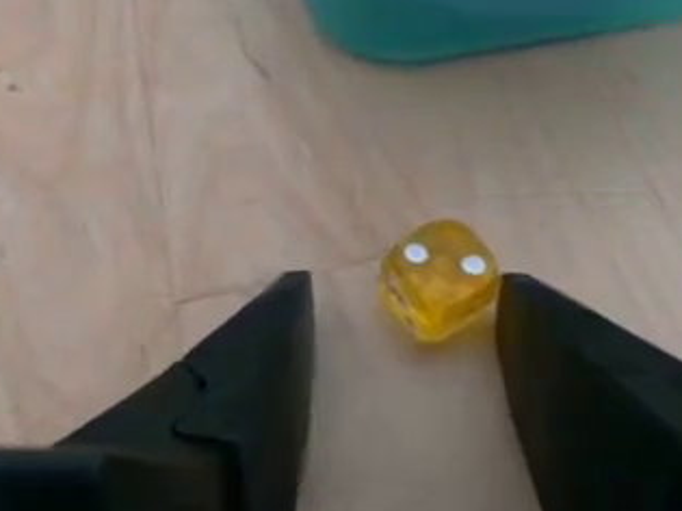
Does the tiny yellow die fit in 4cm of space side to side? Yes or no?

yes

